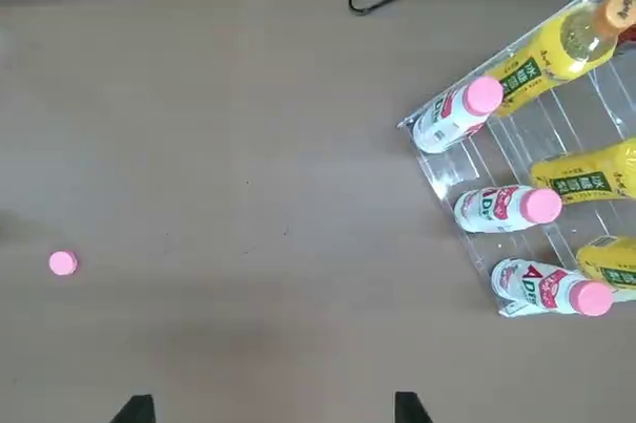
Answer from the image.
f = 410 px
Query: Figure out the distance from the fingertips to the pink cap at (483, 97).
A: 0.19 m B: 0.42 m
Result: B
